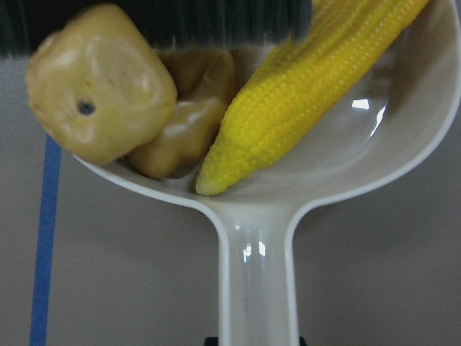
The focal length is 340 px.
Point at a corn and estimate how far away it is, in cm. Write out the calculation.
Position in the image: (303, 77)
Edge pixels: (267, 55), (327, 110)
Span in pixels = sqrt((327 - 267)^2 + (110 - 55)^2) = 81 px
Actual span: about 4.0 cm
Depth = focal length * actual span / span in pixels = 340 * 4.0 / 81 = 16.8 cm
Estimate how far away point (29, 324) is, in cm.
20.5
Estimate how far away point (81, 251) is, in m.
0.21
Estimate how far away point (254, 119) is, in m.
0.16
